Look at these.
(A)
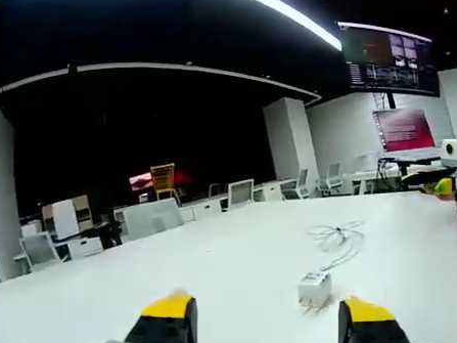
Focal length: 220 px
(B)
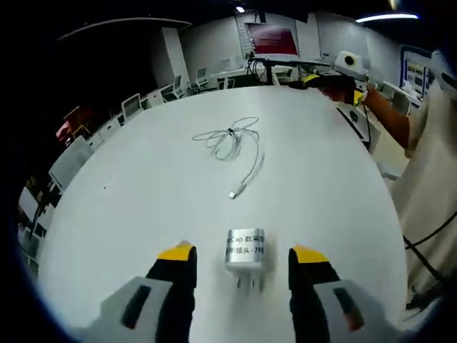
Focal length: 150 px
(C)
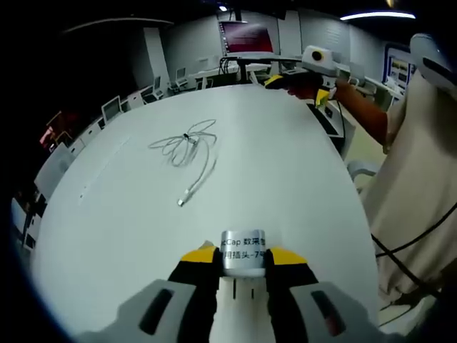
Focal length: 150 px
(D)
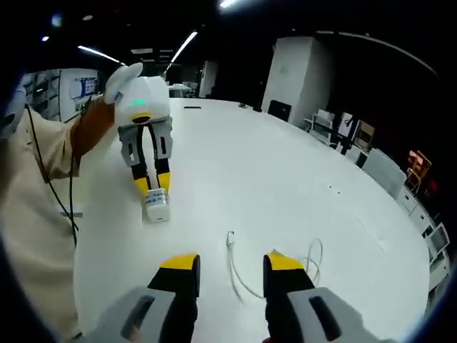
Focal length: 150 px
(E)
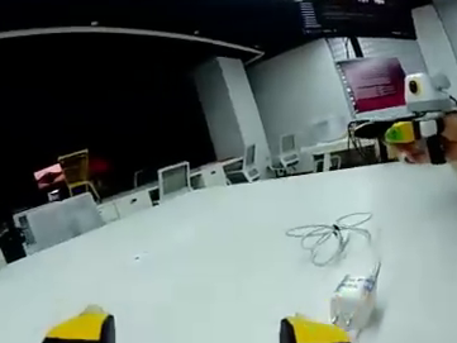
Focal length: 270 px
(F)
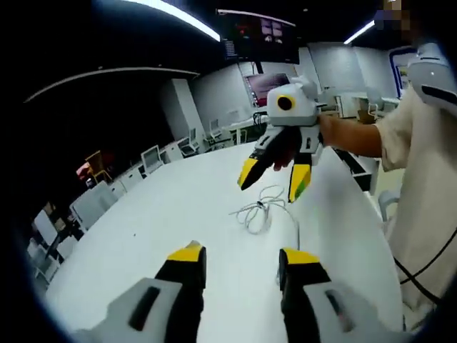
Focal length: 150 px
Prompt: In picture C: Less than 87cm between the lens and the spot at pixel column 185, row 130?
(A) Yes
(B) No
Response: (A) Yes

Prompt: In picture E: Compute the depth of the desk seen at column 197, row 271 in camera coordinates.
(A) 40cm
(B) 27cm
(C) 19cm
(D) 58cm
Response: (A) 40cm

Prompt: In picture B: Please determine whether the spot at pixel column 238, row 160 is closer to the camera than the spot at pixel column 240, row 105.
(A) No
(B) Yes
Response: (B) Yes

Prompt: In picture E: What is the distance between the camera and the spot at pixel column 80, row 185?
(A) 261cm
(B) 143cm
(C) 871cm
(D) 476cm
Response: (A) 261cm

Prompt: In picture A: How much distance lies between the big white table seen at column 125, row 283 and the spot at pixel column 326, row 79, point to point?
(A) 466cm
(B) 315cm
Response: (A) 466cm

